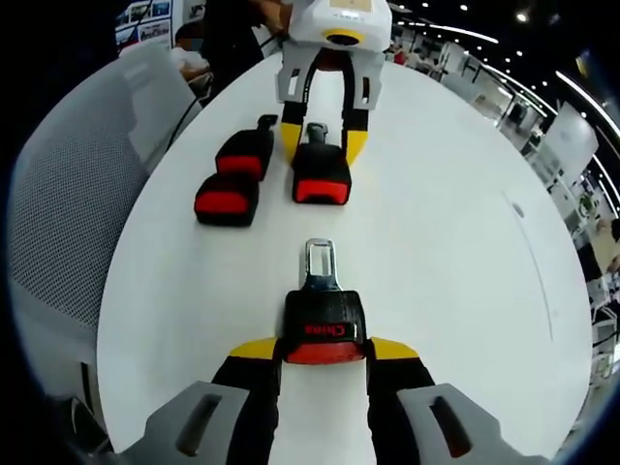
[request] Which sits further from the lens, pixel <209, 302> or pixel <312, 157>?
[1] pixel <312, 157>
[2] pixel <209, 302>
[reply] 1
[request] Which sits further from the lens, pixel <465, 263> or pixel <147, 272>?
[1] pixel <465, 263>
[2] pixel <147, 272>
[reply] 1
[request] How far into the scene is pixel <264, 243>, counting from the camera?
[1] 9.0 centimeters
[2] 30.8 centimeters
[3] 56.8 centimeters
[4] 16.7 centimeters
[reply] 4
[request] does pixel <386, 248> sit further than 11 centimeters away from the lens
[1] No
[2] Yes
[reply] 2
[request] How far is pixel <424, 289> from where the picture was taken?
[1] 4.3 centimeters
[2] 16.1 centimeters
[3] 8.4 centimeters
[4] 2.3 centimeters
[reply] 2
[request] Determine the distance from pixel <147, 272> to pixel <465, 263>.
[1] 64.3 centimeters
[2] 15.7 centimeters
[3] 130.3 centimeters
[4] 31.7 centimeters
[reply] 4
